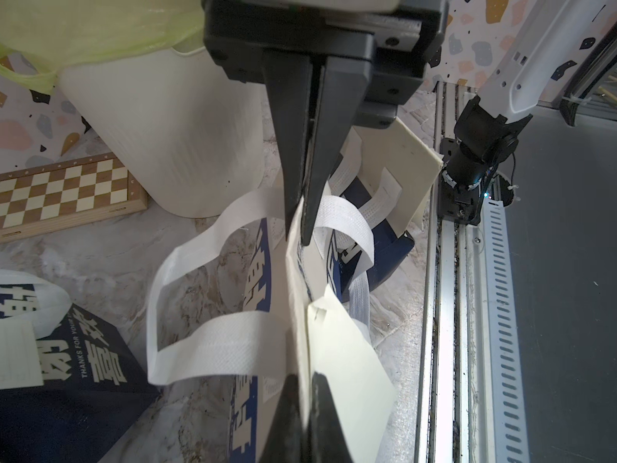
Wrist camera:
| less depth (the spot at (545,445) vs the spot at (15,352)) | the spot at (15,352) |
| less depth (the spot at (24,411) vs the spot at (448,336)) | the spot at (24,411) |
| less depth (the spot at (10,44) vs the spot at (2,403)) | the spot at (2,403) |
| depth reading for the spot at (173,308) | 14.6 inches |
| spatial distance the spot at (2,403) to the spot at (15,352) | 1.5 inches |
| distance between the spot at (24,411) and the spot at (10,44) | 11.1 inches |
